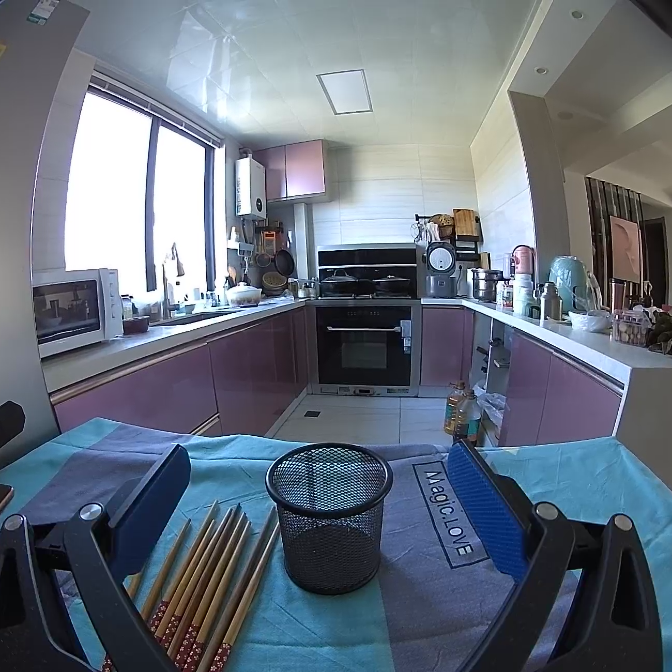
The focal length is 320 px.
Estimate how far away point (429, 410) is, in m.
2.12
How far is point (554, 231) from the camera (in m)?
1.26
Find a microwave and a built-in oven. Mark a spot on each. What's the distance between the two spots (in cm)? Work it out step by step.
Microwave: at (77, 306), depth ≈ 73.7 cm
Built-in oven: at (367, 348), depth ≈ 235.9 cm
Offset in the image plane ≈ 109.2 cm
Depth offset = 235.9 − 73.7 = 162.2 cm
Distance = √(offset in the image plane² + depth offset²) = √(109.2² + 162.2²) = 195.5 cm
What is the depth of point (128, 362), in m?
0.77
